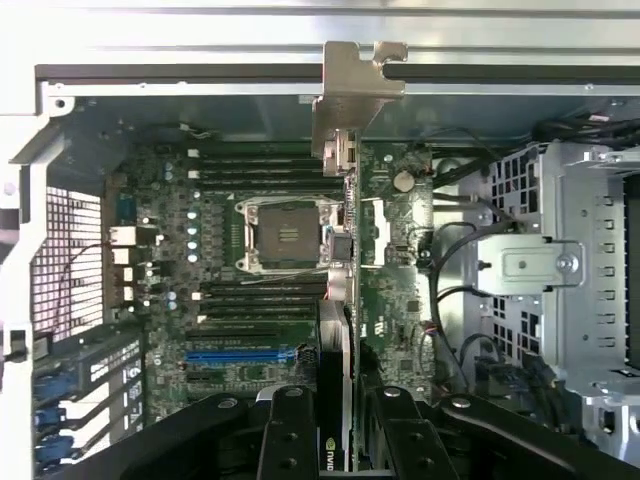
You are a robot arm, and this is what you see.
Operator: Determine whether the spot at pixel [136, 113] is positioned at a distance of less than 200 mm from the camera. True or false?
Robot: false
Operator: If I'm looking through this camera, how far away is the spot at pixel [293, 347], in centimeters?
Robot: 38.5 cm
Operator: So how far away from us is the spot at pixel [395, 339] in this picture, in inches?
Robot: 15.3 in
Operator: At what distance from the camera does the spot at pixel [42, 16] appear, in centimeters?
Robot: 40.1 cm
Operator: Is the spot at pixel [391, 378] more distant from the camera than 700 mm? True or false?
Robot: false
